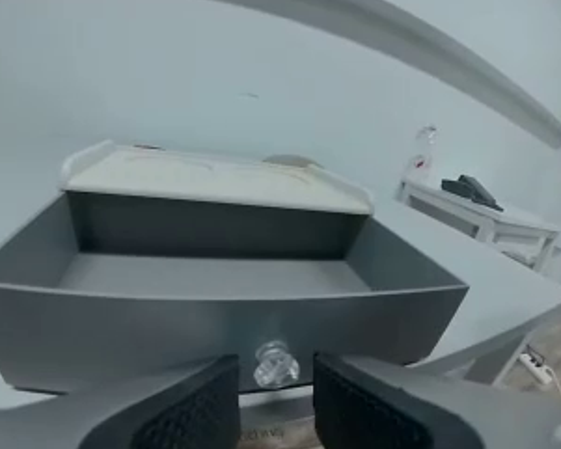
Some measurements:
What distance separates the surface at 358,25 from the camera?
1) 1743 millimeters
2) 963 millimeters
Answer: 2
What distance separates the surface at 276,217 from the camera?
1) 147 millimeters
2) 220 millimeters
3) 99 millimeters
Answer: 2
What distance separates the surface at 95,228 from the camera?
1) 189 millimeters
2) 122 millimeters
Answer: 1
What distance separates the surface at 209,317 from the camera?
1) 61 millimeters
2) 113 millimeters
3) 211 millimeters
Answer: 2
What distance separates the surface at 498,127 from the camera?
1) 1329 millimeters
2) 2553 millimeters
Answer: 1
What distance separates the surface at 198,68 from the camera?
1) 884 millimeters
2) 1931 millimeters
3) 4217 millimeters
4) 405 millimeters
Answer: 1
